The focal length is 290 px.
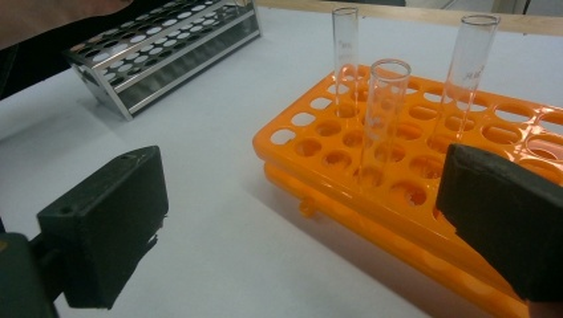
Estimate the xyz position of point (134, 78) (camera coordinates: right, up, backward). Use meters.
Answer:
(-0.171, 0.094, -0.335)

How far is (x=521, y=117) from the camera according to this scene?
0.650ft

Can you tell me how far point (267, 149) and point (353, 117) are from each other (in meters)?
0.064

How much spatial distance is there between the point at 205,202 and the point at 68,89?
37.8cm

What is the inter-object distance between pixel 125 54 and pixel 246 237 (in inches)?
10.04

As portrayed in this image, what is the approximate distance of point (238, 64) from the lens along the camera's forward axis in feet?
1.317

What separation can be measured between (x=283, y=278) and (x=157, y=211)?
0.121 metres

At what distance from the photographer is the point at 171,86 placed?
14.74 inches

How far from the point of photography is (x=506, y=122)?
172 mm

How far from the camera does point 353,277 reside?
0.173 m

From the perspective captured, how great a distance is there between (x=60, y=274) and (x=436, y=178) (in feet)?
0.526

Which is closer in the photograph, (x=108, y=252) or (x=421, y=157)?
(x=108, y=252)

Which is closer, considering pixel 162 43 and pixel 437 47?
pixel 437 47

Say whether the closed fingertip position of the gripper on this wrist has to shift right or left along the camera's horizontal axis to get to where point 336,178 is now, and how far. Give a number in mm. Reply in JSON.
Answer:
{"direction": "right", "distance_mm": 23}

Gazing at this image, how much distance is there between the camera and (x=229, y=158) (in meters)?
0.270

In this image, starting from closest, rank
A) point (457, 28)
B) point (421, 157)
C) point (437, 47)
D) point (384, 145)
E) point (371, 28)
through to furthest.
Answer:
point (384, 145), point (421, 157), point (437, 47), point (457, 28), point (371, 28)

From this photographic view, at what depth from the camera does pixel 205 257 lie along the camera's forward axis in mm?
201

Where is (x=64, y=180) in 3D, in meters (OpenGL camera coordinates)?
(-0.221, -0.023, -0.292)

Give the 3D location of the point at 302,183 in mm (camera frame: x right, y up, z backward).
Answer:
(14, -17, -196)

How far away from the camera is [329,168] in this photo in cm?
17.4

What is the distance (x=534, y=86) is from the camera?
258 mm

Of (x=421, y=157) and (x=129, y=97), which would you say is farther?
(x=129, y=97)

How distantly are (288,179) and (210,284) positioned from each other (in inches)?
3.38

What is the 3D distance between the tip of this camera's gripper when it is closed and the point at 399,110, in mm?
51

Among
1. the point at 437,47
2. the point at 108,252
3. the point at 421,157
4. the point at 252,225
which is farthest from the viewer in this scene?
the point at 437,47

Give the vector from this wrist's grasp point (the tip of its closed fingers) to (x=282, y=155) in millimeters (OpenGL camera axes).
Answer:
(-8, 9, -76)

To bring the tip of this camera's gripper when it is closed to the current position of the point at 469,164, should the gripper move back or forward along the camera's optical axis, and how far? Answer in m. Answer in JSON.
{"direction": "back", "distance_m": 0.038}
